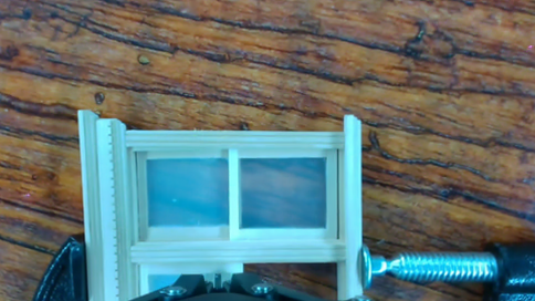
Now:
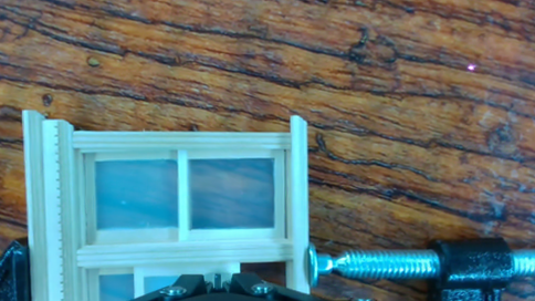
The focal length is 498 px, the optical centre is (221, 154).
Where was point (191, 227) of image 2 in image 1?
[242, 226]
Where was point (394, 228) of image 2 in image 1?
[449, 229]
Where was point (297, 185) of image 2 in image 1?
[351, 185]
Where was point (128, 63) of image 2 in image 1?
[178, 61]
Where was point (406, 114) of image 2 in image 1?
[464, 112]
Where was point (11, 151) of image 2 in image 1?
[66, 148]
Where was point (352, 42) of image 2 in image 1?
[408, 37]
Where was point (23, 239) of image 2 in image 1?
[79, 235]
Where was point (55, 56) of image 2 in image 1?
[106, 55]
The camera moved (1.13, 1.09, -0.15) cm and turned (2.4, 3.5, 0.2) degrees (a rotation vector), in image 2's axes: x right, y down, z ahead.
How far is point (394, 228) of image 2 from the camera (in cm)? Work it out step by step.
Same point in image 1: (449, 229)
Lens distortion: small
Without the rotation = (449, 229) rotated by (-2.4, -3.5, -0.2) degrees = (415, 248)
Shift in x = 415 - 394 = 21 px
Pixels from centre = 415 - 221 = 194 px
Depth = (focal length * move right - pixels from centre * move ahead) / shift = (498 * 1.13 - 194 * (-0.15)) / 21 = (562.74 - (-29.1)) / 21 = 591.84 / 21 = 28.2 cm
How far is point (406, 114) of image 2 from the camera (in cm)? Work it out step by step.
Same point in image 1: (464, 112)
Lens distortion: small
Without the rotation = (464, 112) rotated by (-2.4, -3.5, -0.2) degrees = (427, 133)
Shift in x = 427 - 406 = 21 px
Pixels from centre = 427 - 221 = 206 px
Depth = (focal length * move right - pixels from centre * move ahead) / shift = (498 * 1.13 - 206 * (-0.15)) / 21 = (562.74 - (-30.9)) / 21 = 593.64 / 21 = 28.3 cm
